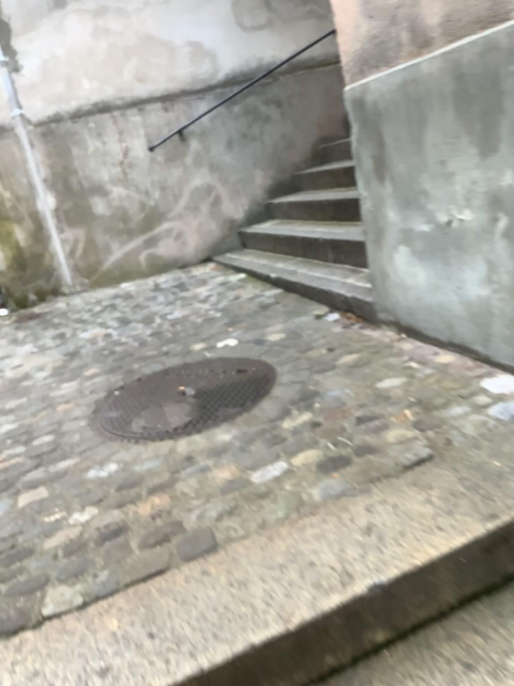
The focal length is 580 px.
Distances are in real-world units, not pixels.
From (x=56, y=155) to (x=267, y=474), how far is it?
3.79m

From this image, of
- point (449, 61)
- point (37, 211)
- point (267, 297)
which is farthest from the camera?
point (37, 211)

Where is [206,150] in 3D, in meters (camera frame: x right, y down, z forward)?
(-0.42, -1.55, 4.82)

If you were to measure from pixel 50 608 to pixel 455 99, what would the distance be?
169 cm

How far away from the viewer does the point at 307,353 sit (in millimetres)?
2346

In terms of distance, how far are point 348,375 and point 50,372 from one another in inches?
60.5

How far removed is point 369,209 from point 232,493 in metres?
1.28

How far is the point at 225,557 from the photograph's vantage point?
4.15ft

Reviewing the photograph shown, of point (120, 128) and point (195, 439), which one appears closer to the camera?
point (195, 439)

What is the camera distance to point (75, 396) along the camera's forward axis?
2438 mm

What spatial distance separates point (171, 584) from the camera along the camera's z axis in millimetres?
1218

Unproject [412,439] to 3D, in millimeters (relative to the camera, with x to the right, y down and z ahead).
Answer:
(427, 283, 1570)

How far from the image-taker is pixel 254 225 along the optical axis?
182 inches

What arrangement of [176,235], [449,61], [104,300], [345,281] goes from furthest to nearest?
[176,235] → [104,300] → [345,281] → [449,61]

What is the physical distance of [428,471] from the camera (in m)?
1.42

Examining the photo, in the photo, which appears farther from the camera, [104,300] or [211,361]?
[104,300]

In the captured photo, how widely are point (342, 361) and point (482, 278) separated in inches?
24.1

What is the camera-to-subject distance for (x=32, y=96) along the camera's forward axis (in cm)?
442

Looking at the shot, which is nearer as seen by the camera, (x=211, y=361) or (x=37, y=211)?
(x=211, y=361)

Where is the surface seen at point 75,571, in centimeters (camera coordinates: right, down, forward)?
(-41, 54, 132)

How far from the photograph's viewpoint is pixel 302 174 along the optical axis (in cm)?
480

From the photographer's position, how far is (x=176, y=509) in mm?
1475

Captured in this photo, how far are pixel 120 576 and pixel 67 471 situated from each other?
2.01ft
